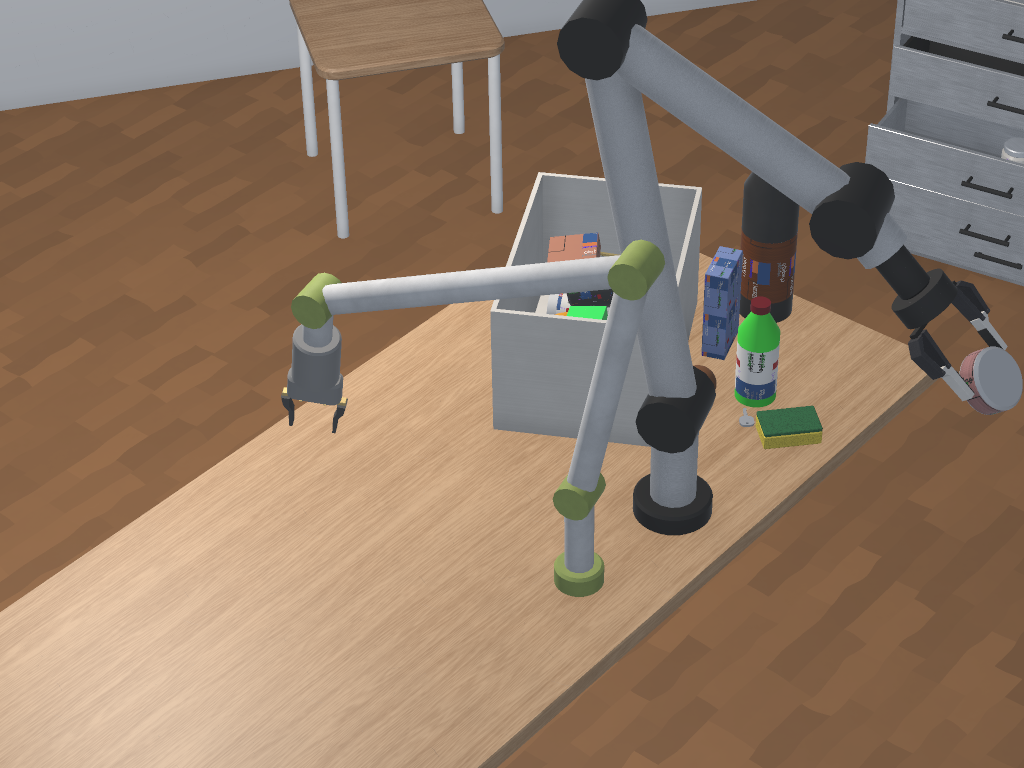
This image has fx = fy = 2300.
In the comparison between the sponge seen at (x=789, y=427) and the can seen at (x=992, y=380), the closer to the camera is the can.
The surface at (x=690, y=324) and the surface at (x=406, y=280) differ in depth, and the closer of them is the surface at (x=406, y=280).
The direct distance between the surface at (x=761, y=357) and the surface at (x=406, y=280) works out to 2ft.
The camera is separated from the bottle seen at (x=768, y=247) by 12ft.
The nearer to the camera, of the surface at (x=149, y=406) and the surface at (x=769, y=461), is the surface at (x=769, y=461).
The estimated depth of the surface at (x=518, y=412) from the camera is 11ft.
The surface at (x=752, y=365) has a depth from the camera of 11ft.
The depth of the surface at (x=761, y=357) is 11ft.
